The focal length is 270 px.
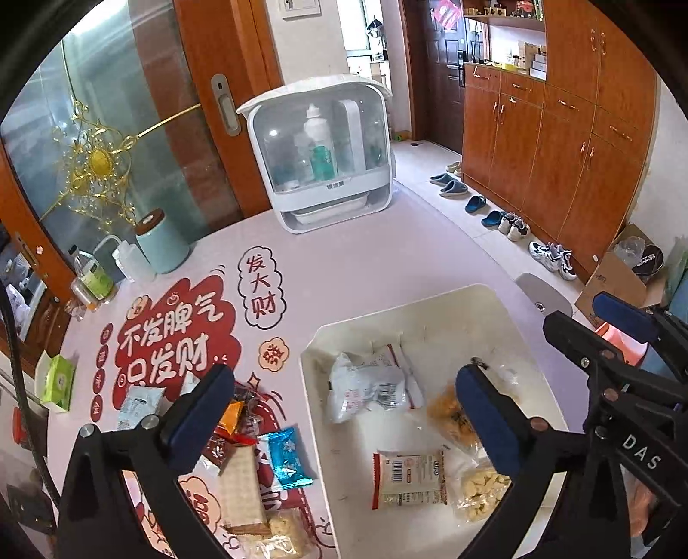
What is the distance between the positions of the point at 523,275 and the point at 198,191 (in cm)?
103.9

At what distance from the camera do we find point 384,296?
412 mm

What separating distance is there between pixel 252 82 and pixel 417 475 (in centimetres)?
72.3

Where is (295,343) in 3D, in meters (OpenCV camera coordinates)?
(-0.068, 0.077, 0.380)

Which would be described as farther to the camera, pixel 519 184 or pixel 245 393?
pixel 519 184

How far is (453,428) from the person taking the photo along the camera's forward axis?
0.241 m

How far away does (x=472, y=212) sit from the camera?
168.1cm

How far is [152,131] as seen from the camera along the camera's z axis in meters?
0.411

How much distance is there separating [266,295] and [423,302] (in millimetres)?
275

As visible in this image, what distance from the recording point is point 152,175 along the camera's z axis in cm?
48.4

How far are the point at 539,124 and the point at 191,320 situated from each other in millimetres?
1860

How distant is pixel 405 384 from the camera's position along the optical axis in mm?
296

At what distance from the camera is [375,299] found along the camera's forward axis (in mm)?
411

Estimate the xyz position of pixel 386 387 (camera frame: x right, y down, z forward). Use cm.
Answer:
(4.9, 10.6, 27.7)

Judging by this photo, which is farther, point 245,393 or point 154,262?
point 154,262

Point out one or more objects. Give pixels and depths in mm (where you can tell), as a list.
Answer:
- red-edged white packet [409, 477]: 228 mm
- small blue packet [286, 458]: 255 mm
- grey crumpled bag [366, 385]: 270 mm
- white clear-fronted cabinet [320, 159]
- long wafer pack [241, 486]: 232 mm
- white bin [430, 310]: 305 mm

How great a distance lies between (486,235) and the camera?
1.509 metres
